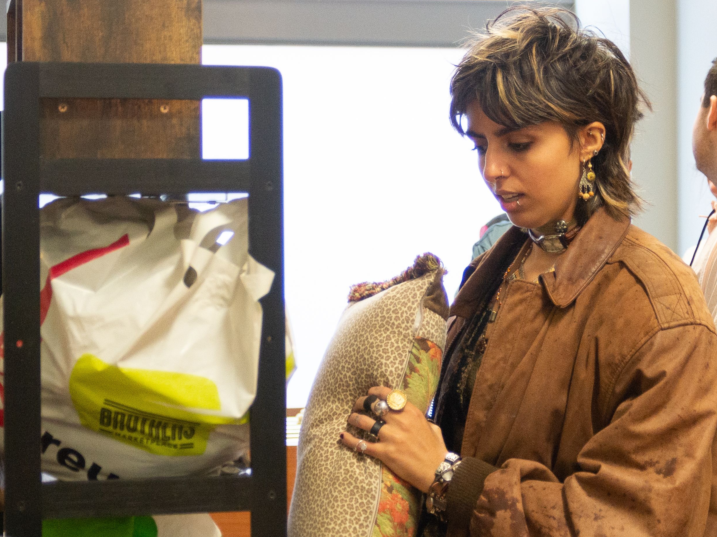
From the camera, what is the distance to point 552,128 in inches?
50.4

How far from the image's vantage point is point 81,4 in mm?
1010

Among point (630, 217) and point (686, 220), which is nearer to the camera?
point (630, 217)

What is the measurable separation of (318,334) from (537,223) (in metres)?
3.60

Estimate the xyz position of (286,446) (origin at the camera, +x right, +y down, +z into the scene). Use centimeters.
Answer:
(-6, 15, 90)

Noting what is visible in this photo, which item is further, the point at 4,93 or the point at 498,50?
the point at 498,50

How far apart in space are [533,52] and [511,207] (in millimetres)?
191

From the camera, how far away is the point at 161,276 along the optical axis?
889 mm

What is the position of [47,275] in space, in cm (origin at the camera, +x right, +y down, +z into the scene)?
(-27, 1, 90)

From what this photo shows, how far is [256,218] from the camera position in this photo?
36.1 inches

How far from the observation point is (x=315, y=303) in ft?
15.6

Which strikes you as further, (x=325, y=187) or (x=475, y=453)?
(x=325, y=187)

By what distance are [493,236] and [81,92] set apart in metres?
2.76

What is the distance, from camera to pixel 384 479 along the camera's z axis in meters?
1.12

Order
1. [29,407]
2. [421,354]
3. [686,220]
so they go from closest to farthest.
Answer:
[29,407] < [421,354] < [686,220]

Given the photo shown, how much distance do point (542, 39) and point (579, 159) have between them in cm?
15

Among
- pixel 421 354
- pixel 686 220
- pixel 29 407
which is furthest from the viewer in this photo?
pixel 686 220

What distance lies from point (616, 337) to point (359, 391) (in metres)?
0.29

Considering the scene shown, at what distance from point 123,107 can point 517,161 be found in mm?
508

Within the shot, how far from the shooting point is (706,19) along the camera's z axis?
13.7 feet

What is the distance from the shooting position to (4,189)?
89cm

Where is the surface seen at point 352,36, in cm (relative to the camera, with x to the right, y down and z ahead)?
(-3, -105, 477)

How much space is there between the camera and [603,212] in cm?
130
